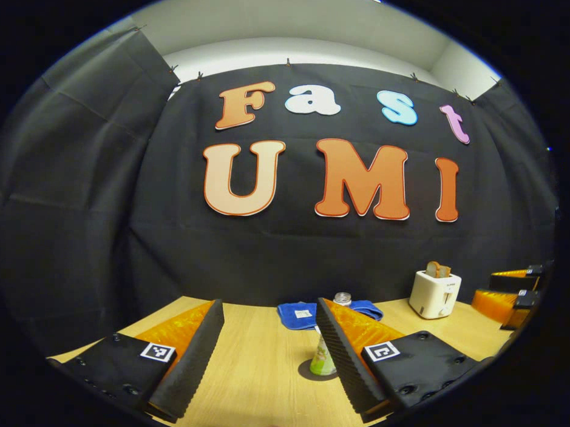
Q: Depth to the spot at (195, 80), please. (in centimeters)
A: 71.0 cm
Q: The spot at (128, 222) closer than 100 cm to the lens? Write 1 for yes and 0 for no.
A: 1
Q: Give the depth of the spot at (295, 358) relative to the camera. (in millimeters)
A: 309 mm
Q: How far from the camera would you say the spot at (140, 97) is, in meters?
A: 0.573 m
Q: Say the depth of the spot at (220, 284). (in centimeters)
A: 61.0 cm
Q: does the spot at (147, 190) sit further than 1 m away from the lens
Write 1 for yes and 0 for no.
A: 0
